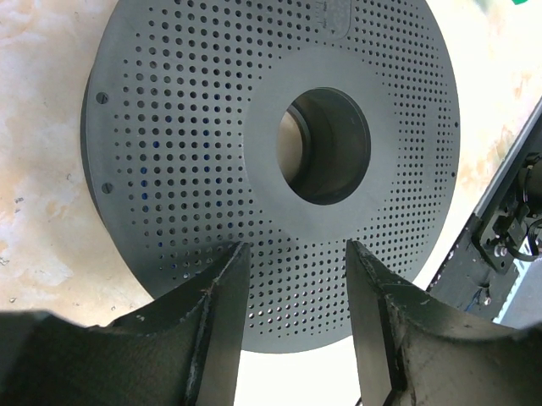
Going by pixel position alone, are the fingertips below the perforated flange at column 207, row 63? Yes.
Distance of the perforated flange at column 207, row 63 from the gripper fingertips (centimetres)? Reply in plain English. Straight-line range from the fingertips to the perforated flange: 8.0 cm.
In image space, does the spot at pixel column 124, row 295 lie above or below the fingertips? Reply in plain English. The spot at pixel column 124, row 295 appears below the fingertips in the photo.
